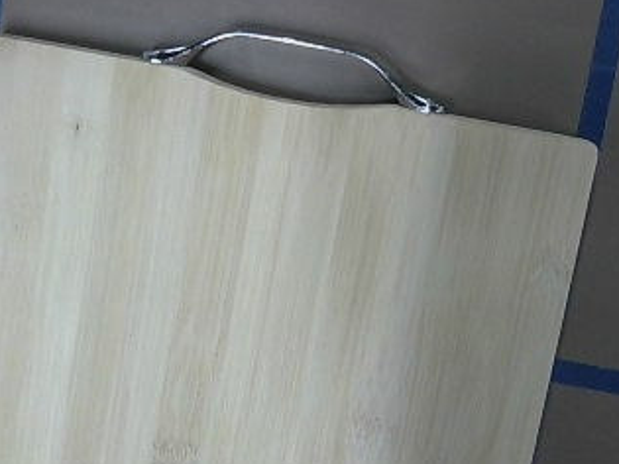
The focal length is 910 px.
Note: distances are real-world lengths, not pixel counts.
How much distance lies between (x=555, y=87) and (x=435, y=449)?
151 mm

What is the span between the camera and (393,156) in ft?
1.145

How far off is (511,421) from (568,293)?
0.056 m

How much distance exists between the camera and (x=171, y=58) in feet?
1.171

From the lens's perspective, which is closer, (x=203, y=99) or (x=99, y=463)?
(x=203, y=99)

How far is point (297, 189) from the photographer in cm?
35.5

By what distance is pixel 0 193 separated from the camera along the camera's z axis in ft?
1.211

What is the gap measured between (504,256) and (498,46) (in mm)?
81

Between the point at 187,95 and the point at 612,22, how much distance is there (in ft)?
0.539

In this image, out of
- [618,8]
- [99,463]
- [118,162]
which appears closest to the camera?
[618,8]

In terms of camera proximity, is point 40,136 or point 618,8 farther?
point 40,136

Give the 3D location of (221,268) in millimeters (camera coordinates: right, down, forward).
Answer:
(-35, 14, 365)

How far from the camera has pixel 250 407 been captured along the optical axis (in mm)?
375

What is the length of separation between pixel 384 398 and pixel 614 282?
102 mm

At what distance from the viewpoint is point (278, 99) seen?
1.149 ft

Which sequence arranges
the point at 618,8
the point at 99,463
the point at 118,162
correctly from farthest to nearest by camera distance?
the point at 99,463, the point at 118,162, the point at 618,8

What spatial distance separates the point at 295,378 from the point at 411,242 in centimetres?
7.3

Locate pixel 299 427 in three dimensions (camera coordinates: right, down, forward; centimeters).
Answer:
(-0.4, 7.9, 37.4)

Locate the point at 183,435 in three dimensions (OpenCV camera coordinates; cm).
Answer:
(-5.1, 8.3, 38.0)

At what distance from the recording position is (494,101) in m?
0.347

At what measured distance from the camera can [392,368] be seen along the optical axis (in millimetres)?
365

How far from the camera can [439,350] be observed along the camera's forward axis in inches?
14.22
